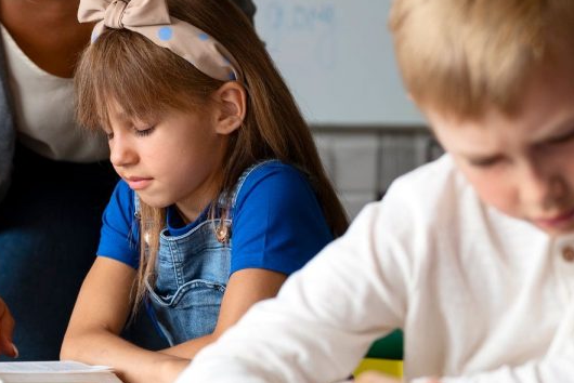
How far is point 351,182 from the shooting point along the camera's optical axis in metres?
3.22

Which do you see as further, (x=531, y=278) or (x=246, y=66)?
(x=246, y=66)

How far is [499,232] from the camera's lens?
3.46 feet

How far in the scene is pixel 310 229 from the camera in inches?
61.2

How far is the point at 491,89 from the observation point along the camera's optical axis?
90cm

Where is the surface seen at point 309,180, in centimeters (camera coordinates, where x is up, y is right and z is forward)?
(1, 3, 166)

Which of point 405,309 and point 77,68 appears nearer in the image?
point 405,309

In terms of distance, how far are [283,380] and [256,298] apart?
1.62ft

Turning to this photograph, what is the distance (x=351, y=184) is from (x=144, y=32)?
1.66 metres

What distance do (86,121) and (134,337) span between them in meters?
0.30

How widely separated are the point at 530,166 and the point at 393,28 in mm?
151

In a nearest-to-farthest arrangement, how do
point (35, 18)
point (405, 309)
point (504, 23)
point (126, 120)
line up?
point (504, 23) < point (405, 309) < point (126, 120) < point (35, 18)

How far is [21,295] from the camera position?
200 cm

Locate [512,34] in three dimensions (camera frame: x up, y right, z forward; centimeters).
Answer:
(11, 15, 90)

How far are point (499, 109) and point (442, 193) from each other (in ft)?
0.55

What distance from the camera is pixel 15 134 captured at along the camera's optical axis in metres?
1.98

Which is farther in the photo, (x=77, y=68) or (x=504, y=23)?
(x=77, y=68)

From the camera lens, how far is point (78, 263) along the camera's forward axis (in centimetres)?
202

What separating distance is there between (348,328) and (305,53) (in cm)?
216

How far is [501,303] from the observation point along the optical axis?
106 cm

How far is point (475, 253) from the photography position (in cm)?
106

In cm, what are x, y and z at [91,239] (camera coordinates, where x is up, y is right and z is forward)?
(-8, -31, 203)

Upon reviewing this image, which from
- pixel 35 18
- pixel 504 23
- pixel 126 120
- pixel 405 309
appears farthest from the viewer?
pixel 35 18
